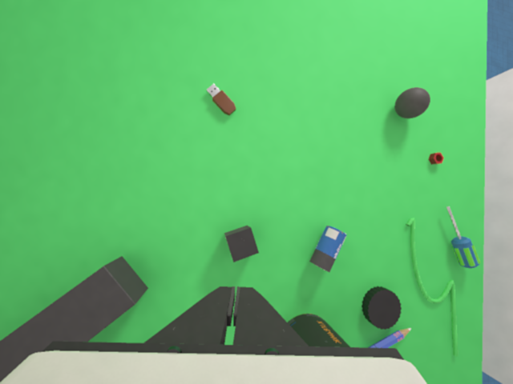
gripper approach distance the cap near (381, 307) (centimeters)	13
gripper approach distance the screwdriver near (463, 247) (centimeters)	16
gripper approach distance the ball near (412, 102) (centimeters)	18
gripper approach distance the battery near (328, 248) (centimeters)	12
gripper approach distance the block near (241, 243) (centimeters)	10
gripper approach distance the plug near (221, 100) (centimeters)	16
